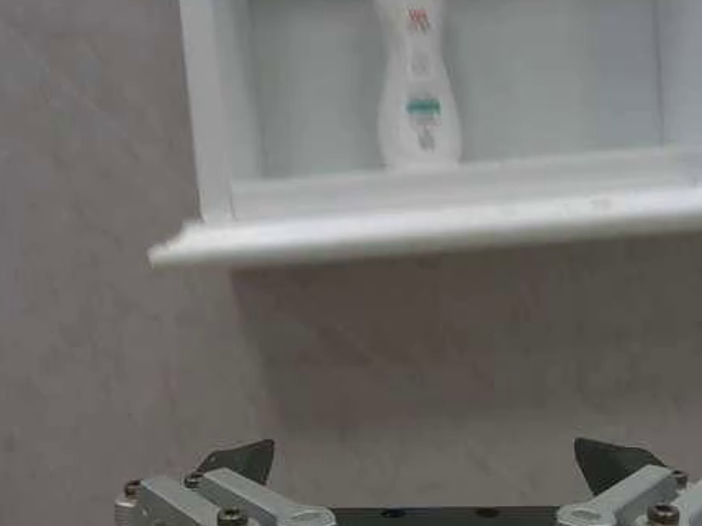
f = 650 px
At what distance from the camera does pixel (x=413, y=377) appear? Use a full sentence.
Pixel (x=413, y=377) is at a depth of 44.2 cm.

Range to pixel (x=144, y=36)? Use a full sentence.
Pixel (x=144, y=36) is at a depth of 45.4 cm.

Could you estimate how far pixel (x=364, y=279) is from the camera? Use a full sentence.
The camera is separated from pixel (x=364, y=279) by 44.3 cm.

